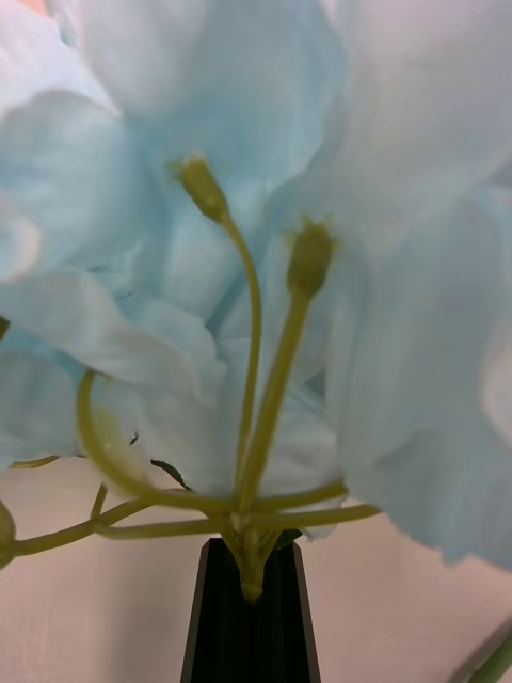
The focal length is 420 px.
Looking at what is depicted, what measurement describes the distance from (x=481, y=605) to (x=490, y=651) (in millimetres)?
17

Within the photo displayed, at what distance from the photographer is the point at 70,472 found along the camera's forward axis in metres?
0.12

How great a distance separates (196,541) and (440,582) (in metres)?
0.08

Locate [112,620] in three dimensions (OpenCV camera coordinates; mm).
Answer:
(-41, 81, 120)

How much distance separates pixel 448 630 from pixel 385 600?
0.088 feet

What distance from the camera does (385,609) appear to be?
136 mm

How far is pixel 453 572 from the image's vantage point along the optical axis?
140 mm

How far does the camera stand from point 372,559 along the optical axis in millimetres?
134

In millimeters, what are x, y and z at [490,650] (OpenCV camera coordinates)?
(82, 107, 143)

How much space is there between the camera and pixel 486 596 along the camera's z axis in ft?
0.47

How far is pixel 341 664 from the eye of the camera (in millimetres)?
134

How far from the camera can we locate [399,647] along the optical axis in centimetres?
13.7

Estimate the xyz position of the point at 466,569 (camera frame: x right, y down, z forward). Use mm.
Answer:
(72, 77, 141)

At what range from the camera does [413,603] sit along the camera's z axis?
13.8cm

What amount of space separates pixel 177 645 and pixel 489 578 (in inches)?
4.17

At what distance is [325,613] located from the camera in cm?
13.2
